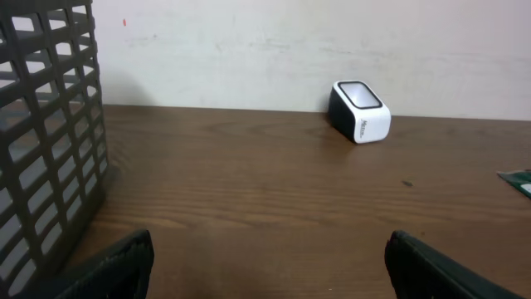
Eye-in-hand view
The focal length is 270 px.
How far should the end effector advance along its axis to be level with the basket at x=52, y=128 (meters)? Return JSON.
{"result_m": 0.131}

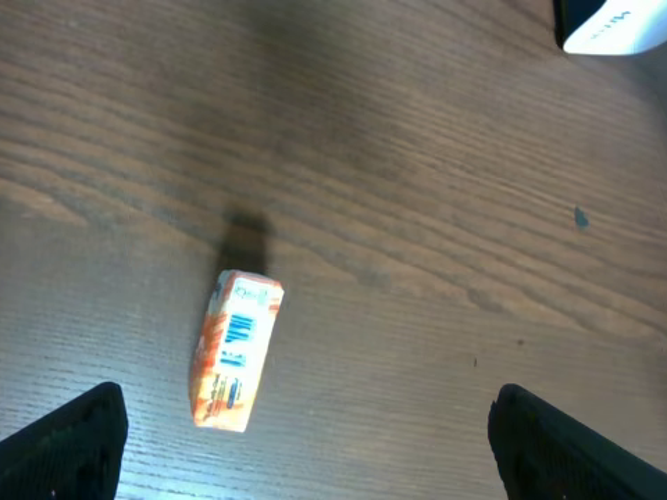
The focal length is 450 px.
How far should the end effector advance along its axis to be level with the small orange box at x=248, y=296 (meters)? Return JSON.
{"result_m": 0.115}

